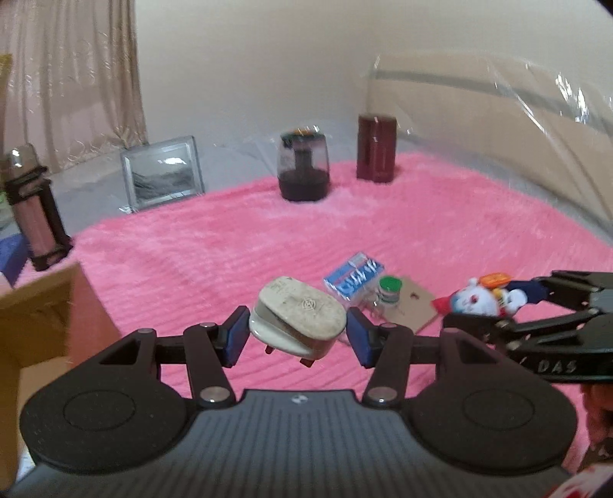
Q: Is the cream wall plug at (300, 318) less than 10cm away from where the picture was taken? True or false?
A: false
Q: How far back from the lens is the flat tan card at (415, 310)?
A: 35.0cm
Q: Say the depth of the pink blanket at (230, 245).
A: 50.4cm
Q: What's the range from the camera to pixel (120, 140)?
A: 157.0cm
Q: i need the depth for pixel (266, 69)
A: 120.3cm
